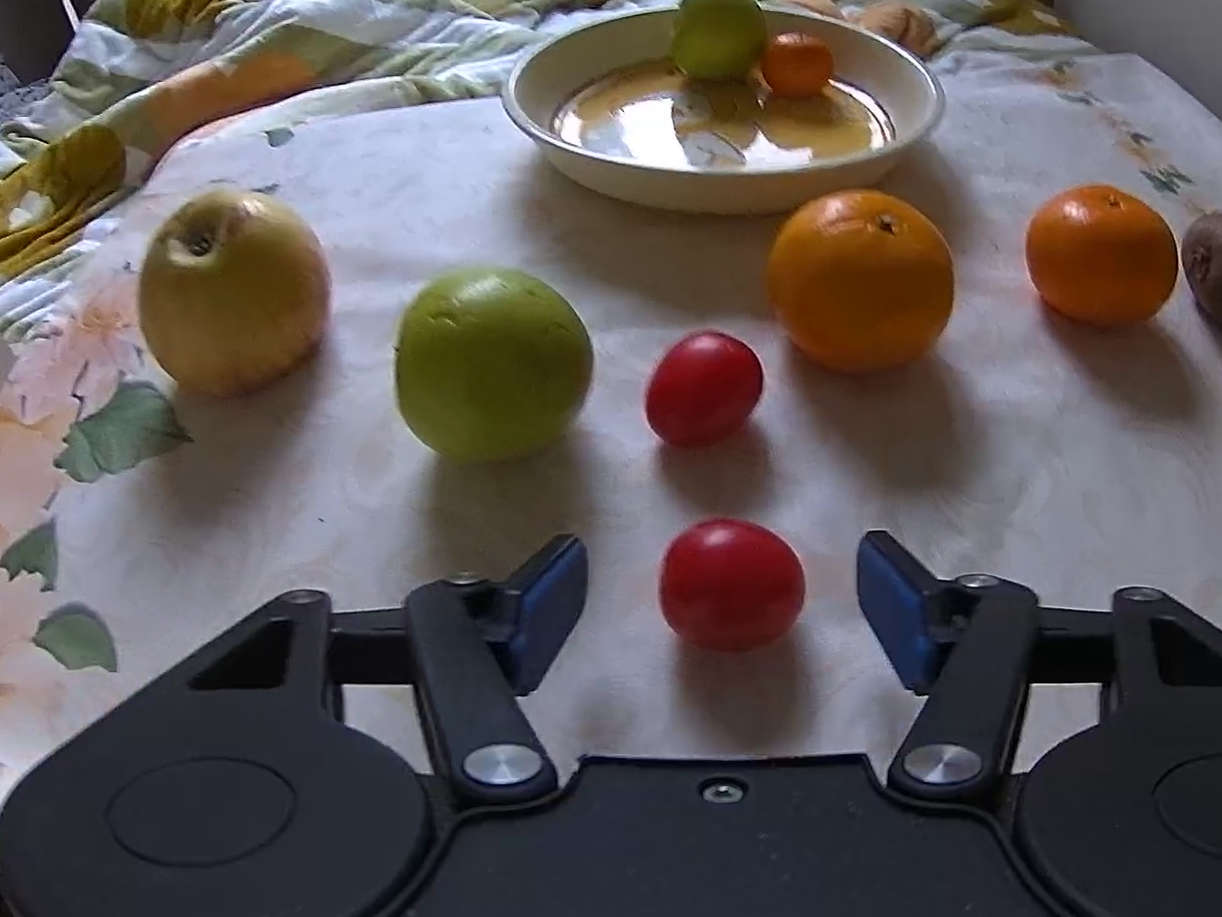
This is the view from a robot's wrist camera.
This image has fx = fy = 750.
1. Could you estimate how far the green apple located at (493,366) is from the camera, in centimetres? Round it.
Somewhere near 17 centimetres.
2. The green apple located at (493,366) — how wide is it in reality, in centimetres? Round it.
roughly 5 centimetres
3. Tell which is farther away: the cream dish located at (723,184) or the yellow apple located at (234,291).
It would be the cream dish.
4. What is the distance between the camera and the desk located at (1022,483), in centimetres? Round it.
I'd estimate 20 centimetres.
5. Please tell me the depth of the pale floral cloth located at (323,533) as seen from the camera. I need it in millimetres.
That's 181 millimetres.
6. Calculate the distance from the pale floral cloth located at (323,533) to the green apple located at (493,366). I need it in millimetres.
Somewhere around 72 millimetres.
